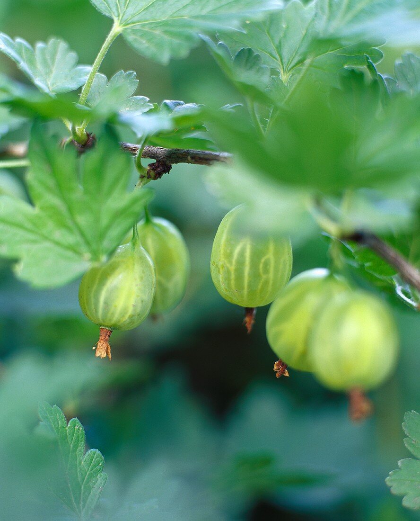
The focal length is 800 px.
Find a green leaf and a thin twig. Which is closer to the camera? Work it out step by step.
Green leaf: at (165, 120), depth: about 14.0 cm
Thin twig: at (177, 155), depth: about 17.0 cm
Depths: 14.0 < 17.0
Answer: green leaf
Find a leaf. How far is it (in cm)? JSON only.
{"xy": [242, 69], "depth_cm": 16.2}
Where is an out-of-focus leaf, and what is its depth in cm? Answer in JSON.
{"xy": [263, 200], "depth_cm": 12.5}
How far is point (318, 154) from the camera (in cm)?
12.4
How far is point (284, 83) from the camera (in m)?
0.172
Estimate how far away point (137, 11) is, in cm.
17.0
